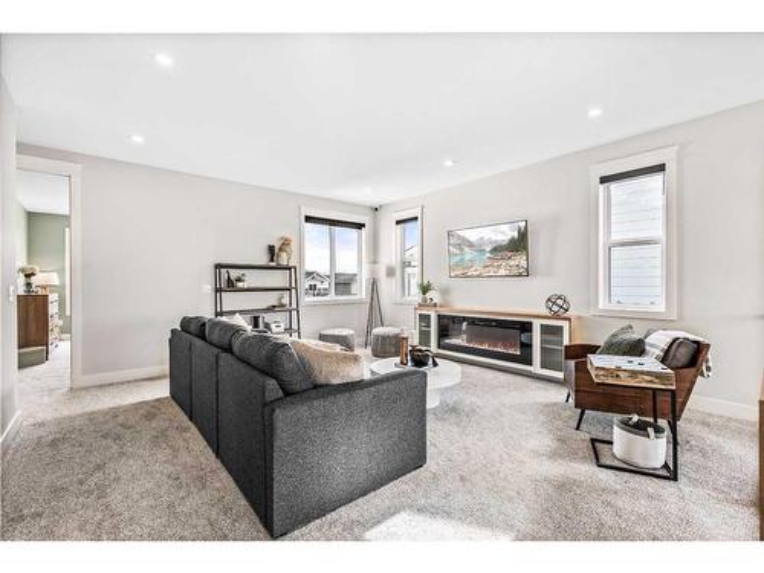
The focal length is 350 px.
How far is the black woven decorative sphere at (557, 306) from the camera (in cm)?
401.2
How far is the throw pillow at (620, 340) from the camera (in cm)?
275.8
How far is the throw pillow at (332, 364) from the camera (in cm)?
183.0
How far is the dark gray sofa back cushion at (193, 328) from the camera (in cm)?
298.6
